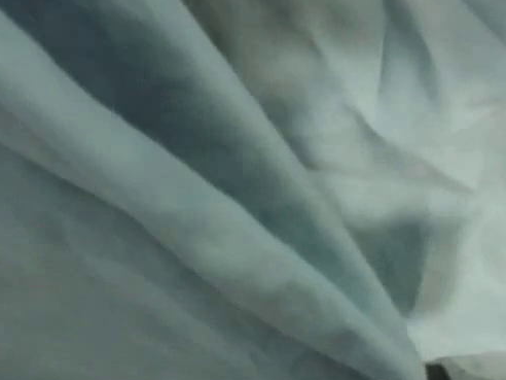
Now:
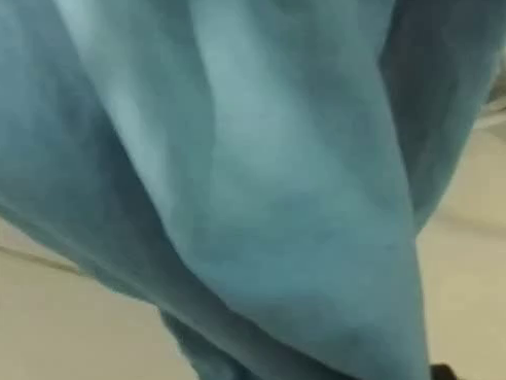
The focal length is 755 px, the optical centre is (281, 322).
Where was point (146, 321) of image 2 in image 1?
out of view
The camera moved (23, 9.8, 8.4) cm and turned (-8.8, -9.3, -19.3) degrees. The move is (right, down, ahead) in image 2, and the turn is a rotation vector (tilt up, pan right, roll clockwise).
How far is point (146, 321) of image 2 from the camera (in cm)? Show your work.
Match in image 1: out of view, so can't triangulate
Estimated depth: about 29.0 cm
